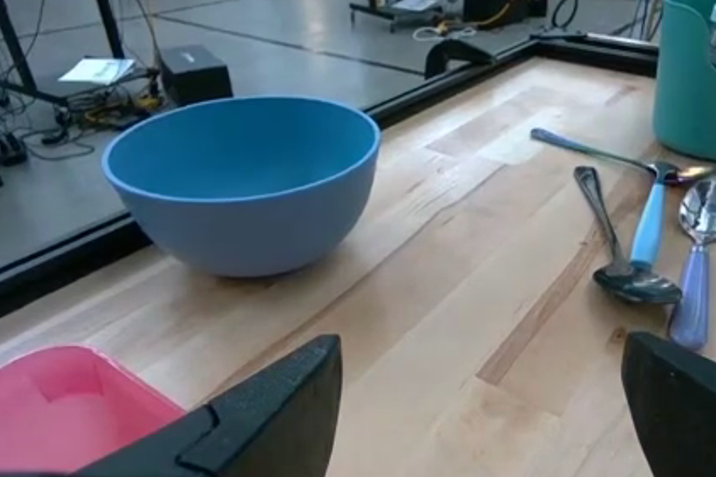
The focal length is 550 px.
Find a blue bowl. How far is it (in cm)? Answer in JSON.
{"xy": [240, 175], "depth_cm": 37.2}
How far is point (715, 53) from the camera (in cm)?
46.9
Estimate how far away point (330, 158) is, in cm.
36.6
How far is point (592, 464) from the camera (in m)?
0.223
